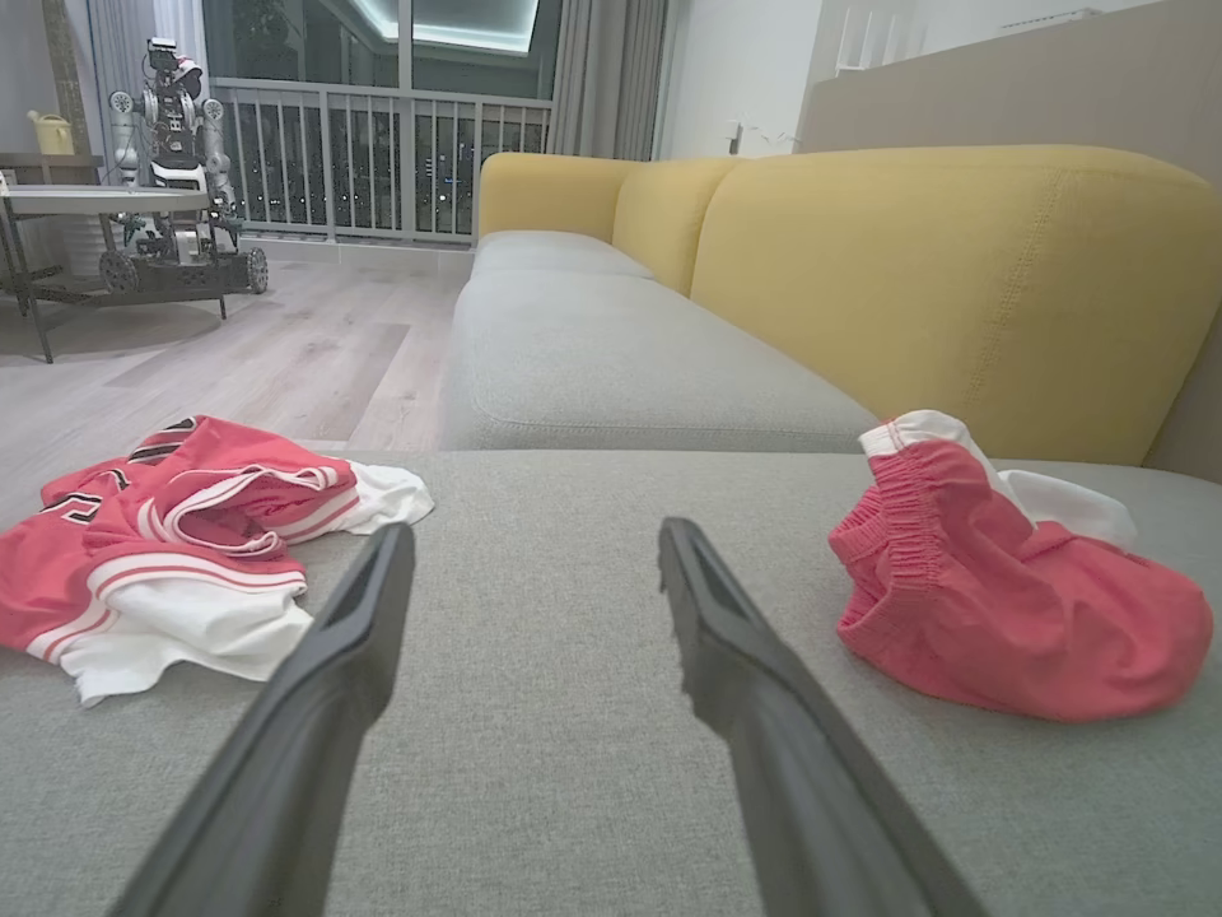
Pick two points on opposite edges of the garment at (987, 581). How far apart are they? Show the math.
Physical size ≈ 18.0 cm
Edges: (849, 514), (1191, 681)
Apparent size = sqrt((1191 - 849)^2 + (681 - 514)^2) = 381 px
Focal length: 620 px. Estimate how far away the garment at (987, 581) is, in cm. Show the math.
Distance = focal length * physical size / apparent size = 620 * 18.0 / 381 = 29.3 cm
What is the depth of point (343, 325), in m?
2.497
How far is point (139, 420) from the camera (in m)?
1.499
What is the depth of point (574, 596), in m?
0.344
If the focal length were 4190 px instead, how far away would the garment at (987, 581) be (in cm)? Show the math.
Distance = focal length * physical size / apparent size = 4190 * 18.0 / 381 = 198.0 cm
